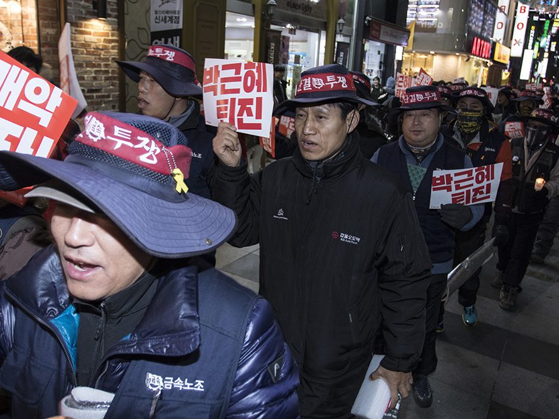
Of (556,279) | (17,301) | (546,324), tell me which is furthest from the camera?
(556,279)

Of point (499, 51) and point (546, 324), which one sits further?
point (499, 51)

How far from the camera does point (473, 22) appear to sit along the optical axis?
114ft

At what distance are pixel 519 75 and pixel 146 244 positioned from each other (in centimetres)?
6716

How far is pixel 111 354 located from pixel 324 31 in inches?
682

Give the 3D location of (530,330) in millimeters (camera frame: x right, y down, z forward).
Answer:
(2764, 1330, 5193)

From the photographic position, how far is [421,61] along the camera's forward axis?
3465 centimetres

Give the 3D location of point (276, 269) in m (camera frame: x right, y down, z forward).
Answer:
(-0.02, 0.32, 2.52)

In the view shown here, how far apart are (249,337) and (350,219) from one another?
118cm

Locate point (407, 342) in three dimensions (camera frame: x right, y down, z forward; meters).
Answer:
(0.64, 0.67, 2.38)

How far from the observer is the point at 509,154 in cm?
500

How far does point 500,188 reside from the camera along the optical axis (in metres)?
4.89

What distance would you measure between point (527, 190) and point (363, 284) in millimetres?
4196

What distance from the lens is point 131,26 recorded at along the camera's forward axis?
27.8 ft

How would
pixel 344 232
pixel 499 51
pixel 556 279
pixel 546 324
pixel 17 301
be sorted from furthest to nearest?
pixel 499 51
pixel 556 279
pixel 546 324
pixel 344 232
pixel 17 301

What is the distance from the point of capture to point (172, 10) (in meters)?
8.38

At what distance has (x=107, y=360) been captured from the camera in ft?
4.23

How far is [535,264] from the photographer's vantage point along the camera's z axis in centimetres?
734

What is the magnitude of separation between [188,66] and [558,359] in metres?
4.45

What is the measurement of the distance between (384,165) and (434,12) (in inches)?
1306

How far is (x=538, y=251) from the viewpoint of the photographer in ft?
24.3

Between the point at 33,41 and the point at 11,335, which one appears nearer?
the point at 11,335

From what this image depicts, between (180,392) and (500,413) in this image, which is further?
(500,413)
